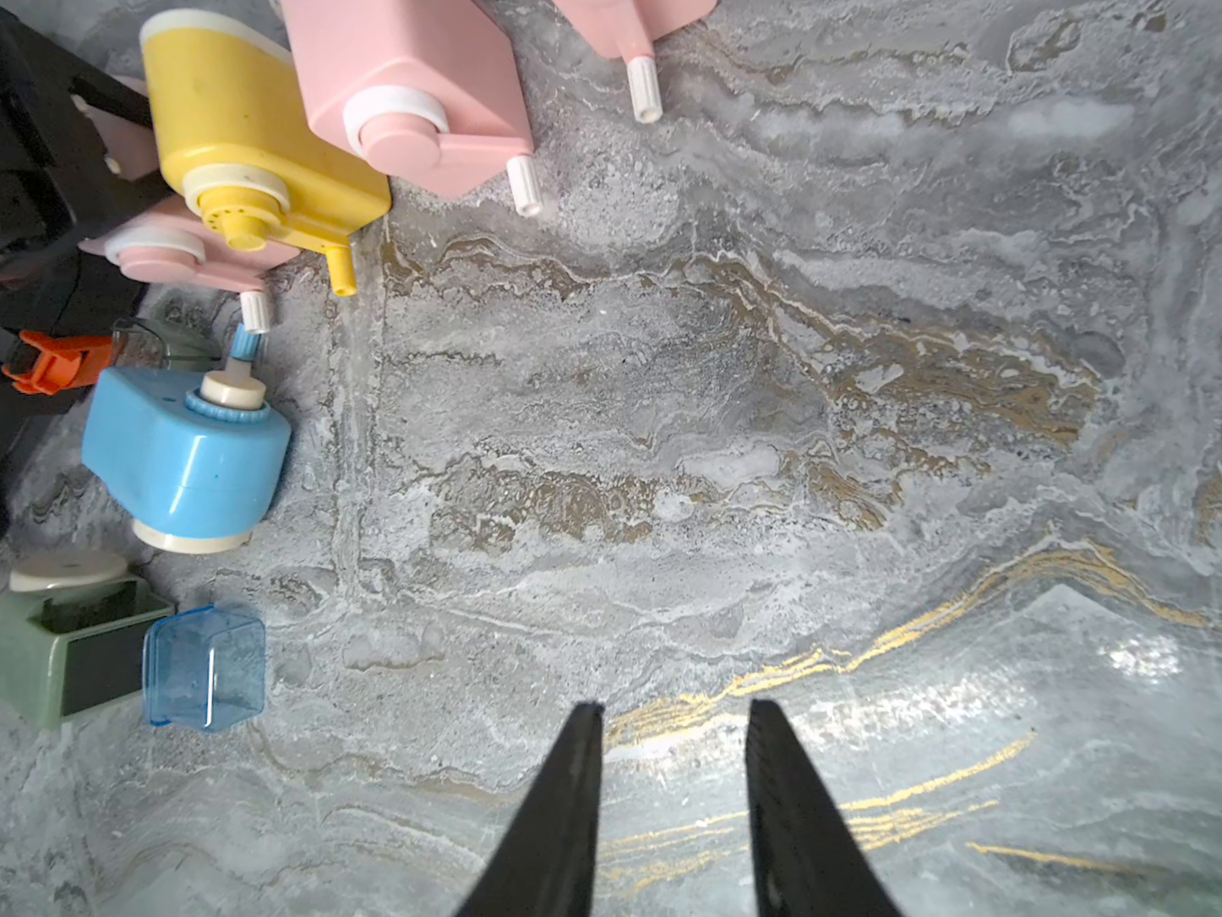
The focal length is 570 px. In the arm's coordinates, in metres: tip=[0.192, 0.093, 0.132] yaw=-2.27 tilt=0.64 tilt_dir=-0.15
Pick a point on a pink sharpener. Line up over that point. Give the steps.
Pink sharpener: pixel (403, 55)
Going straight down, the gripper lands at: (806, 581)
Offset right in the picture: about -0.120 m
Offset up in the picture: about 0.169 m
Picture right, in the arm's axes = (cos(yaw), sin(yaw)) = (cos(-2.27), sin(-2.27)) = (-0.644, -0.765)
Picture up, in the arm's axes = (-sin(yaw), cos(yaw)) = (0.765, -0.644)
Move = offset right * picture right + offset up * picture up = -0.120 * (-0.644, -0.765) + 0.169 * (0.765, -0.644) = (0.207, -0.017) m
Goal = tip + move = (0.192, 0.093) + (0.207, -0.017) = (0.399, 0.076) m
Distance to move = sqrt(0.207^2 + (-0.017)^2) = 0.208 m
Lined up already (within 0.02 m)? 0.208 >= 0.02, so no
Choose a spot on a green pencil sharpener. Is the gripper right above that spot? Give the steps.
Green pencil sharpener: pixel (71, 622)
Going straight down, the gripper lands at: (806, 581)
Offset right in the picture: about -0.400 m
Offset up in the picture: about -0.045 m
Picture right, in the arm's axes = (cos(yaw), sin(yaw)) = (cos(-2.27), sin(-2.27)) = (-0.644, -0.765)
Picture up, in the arm's axes = (-sin(yaw), cos(yaw)) = (0.765, -0.644)
Move = offset right * picture right + offset up * picture up = -0.400 * (-0.644, -0.765) + (-0.045) * (0.765, -0.644) = (0.223, 0.335) m
Goal = tip + move = (0.192, 0.093) + (0.223, 0.335) = (0.415, 0.428) m
Distance to move = sqrt(0.223^2 + 0.335^2) = 0.402 m
Lined up (within 0.02 m)? 0.402 >= 0.02, so no
